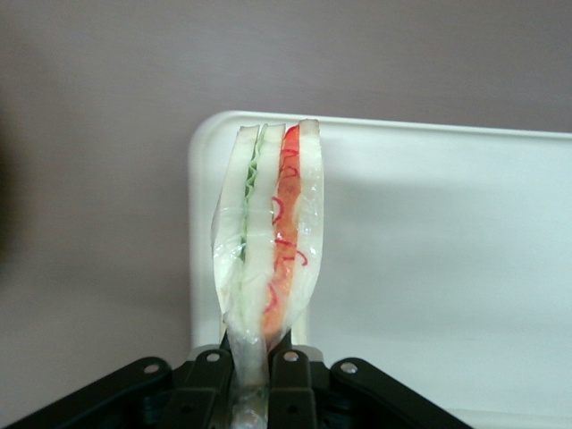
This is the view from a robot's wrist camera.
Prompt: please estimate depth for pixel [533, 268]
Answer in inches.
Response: That's 10.9 inches.

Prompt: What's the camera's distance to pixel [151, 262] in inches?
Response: About 11.2 inches.

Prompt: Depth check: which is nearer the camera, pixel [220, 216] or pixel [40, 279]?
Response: The closer one is pixel [220, 216].

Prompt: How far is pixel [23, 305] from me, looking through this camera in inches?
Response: About 11.7 inches from the camera.

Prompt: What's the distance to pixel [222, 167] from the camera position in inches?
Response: Roughly 10.2 inches from the viewpoint.

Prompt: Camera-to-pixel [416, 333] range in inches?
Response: About 11.6 inches.

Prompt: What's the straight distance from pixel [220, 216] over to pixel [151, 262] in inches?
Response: Roughly 6.3 inches.

